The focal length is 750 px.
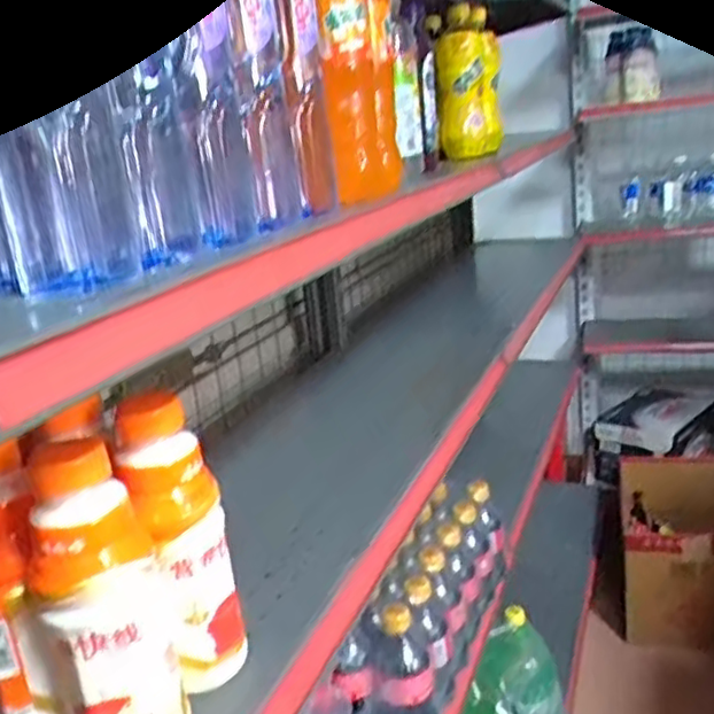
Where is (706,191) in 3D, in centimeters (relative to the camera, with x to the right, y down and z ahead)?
(101.7, -48.3, 218.4)

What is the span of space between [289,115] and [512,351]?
0.72 m

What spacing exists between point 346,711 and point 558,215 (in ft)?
6.06

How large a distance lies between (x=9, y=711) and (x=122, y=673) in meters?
0.10

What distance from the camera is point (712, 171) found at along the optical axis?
7.086 feet

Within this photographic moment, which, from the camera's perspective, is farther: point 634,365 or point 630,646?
point 634,365

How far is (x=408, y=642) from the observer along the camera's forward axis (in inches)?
32.07

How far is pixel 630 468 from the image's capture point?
208.1 centimetres

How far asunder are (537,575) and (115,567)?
160.1 cm

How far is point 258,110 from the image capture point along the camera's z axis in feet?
1.73

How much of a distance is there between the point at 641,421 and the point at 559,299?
1.561ft

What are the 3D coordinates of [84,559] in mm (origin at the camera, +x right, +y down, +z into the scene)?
(-145, 108, 400)

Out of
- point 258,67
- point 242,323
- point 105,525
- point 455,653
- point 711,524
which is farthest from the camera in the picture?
point 711,524

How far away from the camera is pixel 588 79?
2.21 m

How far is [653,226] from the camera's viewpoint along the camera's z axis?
233.4 cm

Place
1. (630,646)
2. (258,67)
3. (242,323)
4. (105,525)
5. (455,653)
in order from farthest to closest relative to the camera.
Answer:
1. (630,646)
2. (242,323)
3. (455,653)
4. (258,67)
5. (105,525)

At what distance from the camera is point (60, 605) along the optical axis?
39.9 centimetres

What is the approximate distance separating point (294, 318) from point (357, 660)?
0.57m

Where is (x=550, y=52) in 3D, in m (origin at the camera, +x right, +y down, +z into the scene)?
(0.514, -0.810, 1.994)

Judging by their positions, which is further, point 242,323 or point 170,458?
point 242,323

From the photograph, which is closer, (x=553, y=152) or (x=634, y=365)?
(x=553, y=152)

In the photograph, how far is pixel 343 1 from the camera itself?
0.63 meters

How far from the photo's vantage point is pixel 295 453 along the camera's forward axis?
168.4 centimetres
